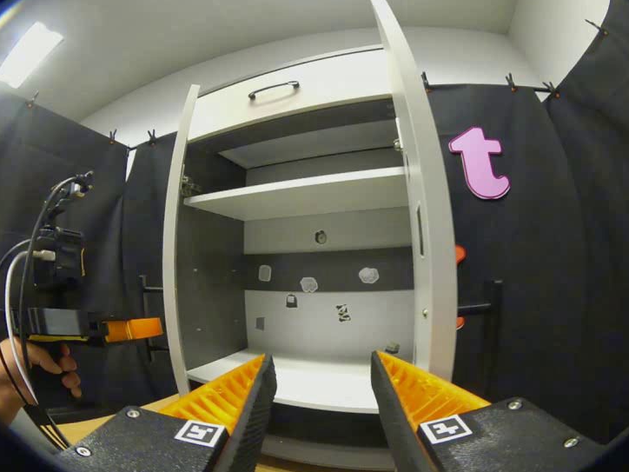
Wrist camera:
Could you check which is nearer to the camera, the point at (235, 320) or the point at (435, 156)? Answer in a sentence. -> Out of the point at (235, 320) and the point at (435, 156), closest to the camera is the point at (435, 156).
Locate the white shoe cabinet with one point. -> (307, 195)
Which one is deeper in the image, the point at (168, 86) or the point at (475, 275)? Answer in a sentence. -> Comparing how far the point at (475, 275) and the point at (168, 86) are from the camera, the farther is the point at (168, 86).
